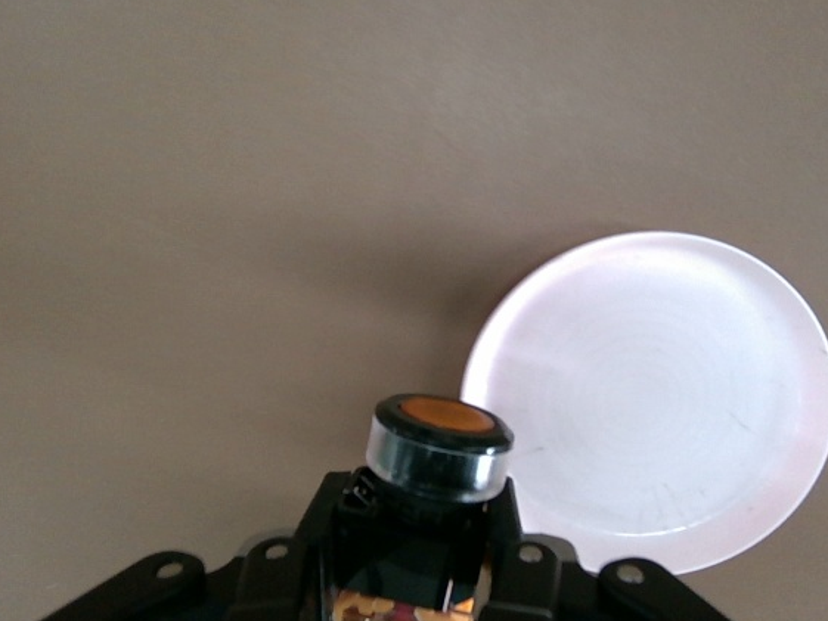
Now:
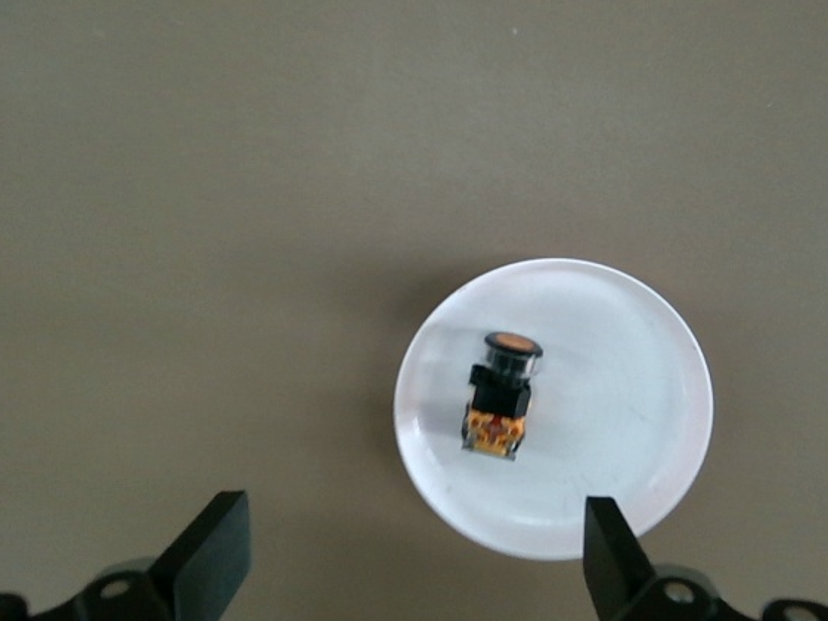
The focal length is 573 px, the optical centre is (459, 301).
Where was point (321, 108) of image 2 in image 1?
[404, 27]
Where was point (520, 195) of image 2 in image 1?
[632, 154]
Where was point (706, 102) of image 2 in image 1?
out of view
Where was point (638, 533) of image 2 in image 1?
[724, 556]
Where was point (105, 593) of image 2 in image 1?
on the gripper
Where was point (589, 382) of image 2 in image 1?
[687, 380]
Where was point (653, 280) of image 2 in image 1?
[775, 269]
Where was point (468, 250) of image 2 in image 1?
[563, 214]
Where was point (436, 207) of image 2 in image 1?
[530, 159]
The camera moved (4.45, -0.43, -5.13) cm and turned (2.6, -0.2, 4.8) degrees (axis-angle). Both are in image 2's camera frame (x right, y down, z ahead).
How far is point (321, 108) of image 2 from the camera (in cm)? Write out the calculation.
Match in image 1: (404, 27)
Lens distortion: small
With the camera's turn undone = (404, 27) rotated by (-2.6, 0.2, -4.8) degrees = (386, 64)
Shift in x = 386 - 321 = 65 px
Pixels from centre = 386 - 459 = -73 px
Depth = (focal length × move right - pixels from centre × move ahead) / shift = (573 × 4.45 - (-73) × (-5.13)) / 65 = (2549.85 - 374.49) / 65 = 2175.36 / 65 = 33.5 cm
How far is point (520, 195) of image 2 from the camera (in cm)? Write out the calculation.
Match in image 1: (632, 154)
Lens distortion: small
With the camera's turn undone = (632, 154) rotated by (-2.6, 0.2, -4.8) degrees = (621, 167)
Shift in x = 621 - 520 = 101 px
Pixels from centre = 621 - 459 = 162 px
Depth = (focal length × move right - pixels from centre × move ahead) / shift = (573 × 4.45 - 162 × (-5.13)) / 101 = (2549.85 - (-831.06)) / 101 = 3380.91 / 101 = 33.5 cm
